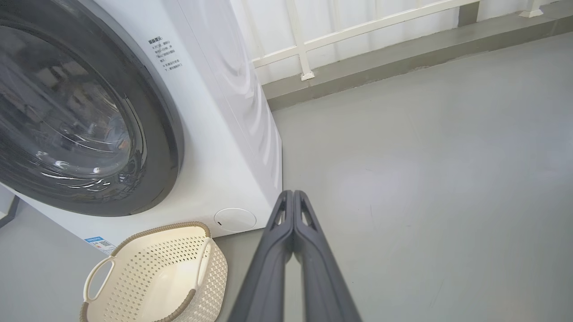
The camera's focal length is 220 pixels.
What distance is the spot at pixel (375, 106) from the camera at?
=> Somewhere near 967 millimetres.
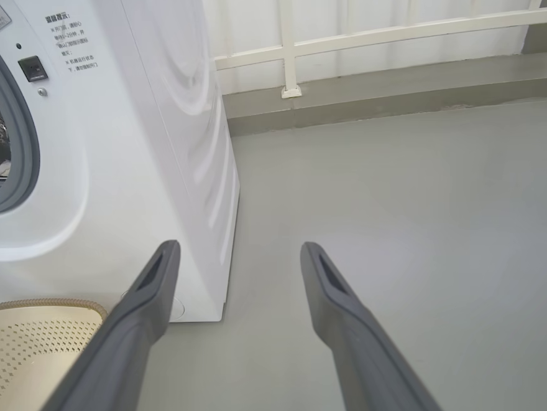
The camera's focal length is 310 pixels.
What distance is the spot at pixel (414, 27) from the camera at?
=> Somewhere near 1155 millimetres.
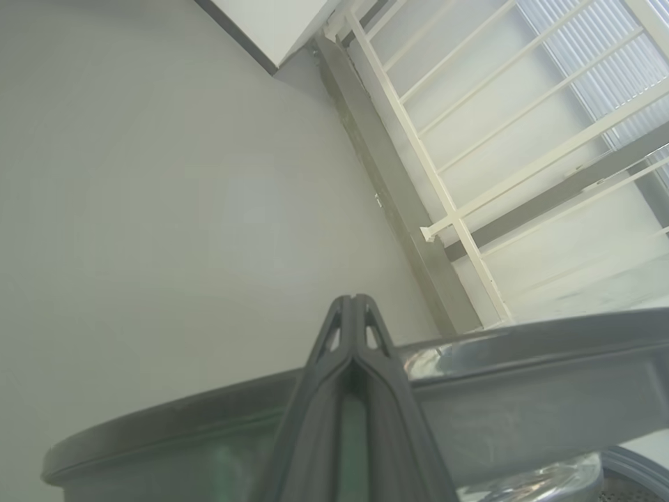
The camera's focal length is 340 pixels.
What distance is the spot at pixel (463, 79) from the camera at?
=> Somewhere near 1289 millimetres.
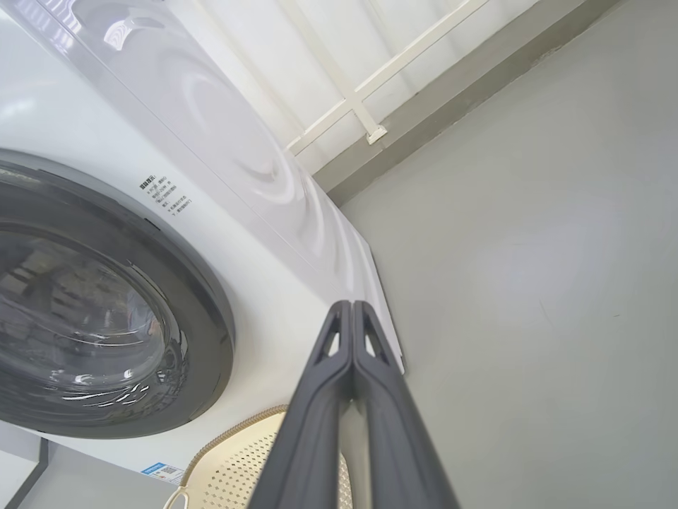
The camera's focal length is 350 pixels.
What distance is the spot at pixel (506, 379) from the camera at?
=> Somewhere near 504 millimetres.
